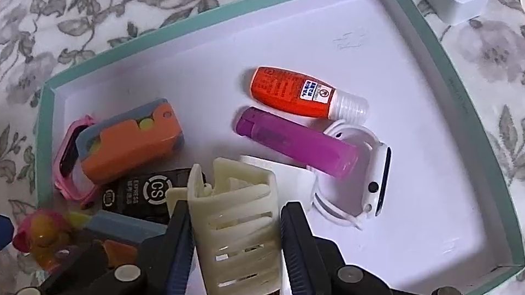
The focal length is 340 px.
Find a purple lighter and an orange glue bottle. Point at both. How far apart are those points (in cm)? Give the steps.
Purple lighter: pixel (305, 145), depth ≈ 18.2 cm
Orange glue bottle: pixel (287, 90), depth ≈ 20.6 cm
Difference in the image plane ≈ 3.3 cm
Depth difference = 20.6 − 18.2 = 2.4 cm
Distance = √(difference in the image plane² + depth difference²) = √(3.3² + 2.4²) = 4.1 cm
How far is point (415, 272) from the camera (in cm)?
16.5
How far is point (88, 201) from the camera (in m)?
0.217
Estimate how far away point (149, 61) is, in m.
0.262
